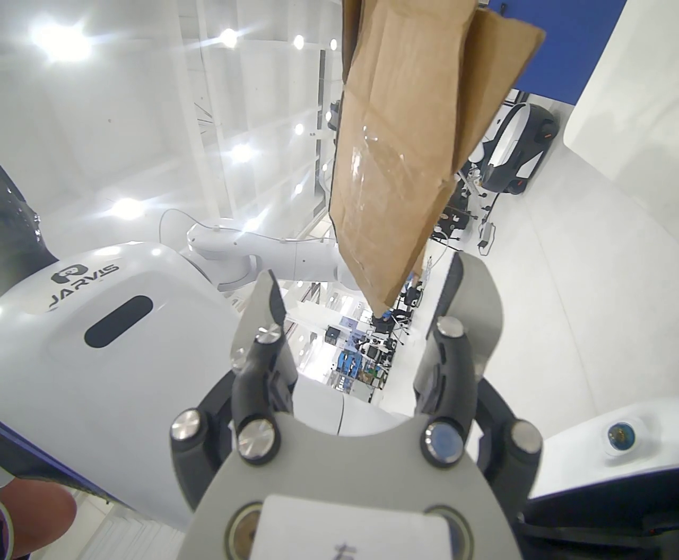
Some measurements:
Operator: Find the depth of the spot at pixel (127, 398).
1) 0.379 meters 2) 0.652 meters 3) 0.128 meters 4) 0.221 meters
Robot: 4
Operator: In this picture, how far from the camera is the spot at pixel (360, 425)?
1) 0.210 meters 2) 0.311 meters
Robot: 2
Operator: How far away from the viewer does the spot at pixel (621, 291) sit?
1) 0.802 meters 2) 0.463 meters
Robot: 1
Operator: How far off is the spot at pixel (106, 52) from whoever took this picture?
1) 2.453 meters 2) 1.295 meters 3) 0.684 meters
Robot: 1
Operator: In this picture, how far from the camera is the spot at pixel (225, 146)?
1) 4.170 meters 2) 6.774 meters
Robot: 1
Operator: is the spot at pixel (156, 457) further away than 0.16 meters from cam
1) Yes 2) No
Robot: 1
